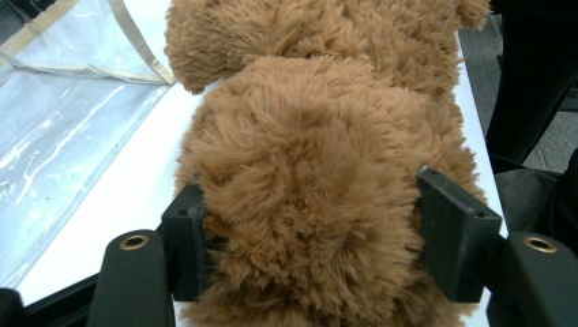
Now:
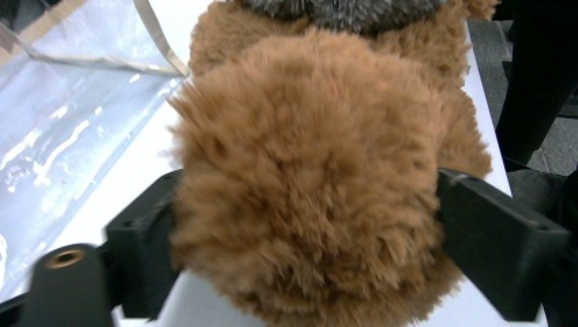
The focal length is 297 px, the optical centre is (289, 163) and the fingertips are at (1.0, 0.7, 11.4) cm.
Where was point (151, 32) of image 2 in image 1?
[134, 42]
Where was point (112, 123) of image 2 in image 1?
[98, 134]
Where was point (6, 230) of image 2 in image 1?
out of view
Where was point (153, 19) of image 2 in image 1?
[134, 30]
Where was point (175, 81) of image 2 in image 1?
[161, 89]
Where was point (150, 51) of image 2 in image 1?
[134, 60]
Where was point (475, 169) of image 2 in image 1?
[460, 177]
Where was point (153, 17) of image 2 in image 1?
[134, 27]
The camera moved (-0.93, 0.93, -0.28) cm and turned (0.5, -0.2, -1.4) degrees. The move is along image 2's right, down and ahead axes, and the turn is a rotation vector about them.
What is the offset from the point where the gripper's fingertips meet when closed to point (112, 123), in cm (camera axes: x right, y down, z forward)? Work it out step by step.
Match in image 1: (98, 134)
Lens distortion: small
Corrected for the turn = (98, 134) rotated by (-0.5, 0.2, 1.4) degrees = (100, 132)
Parallax in x = 100 - 112 = -12 px
Pixels from centre = 100 - 289 = -189 px
Depth = (focal length × move right - pixels from centre × move ahead) / parallax = (297 × (-0.93) - (-189) × (-0.28)) / (-12) = (-276.21 - 52.92) / (-12) = -329.13 / (-12) = 27.4 cm
Right of the camera ≈ -16.5 cm
Down from the camera ≈ -3.8 cm
Offset = (right, down, depth) - fingertips = (-16.5, -3.8, 27.4) - (1.0, 0.7, 11.4) = (-17.5, -4.5, 16.0) cm
Is that point where the fingertips would close? no
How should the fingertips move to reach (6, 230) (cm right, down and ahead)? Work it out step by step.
Match in image 1: out of view, so can't triangulate
Depth by eye ≈ 20.8 cm
Right of the camera ≈ -20.0 cm
Down from the camera ≈ 4.8 cm
Offset = (right, down, depth) - fingertips = (-20.0, 4.8, 20.8) - (1.0, 0.7, 11.4) = (-21.0, 4.1, 9.4) cm
Is that point where the fingertips would close? no
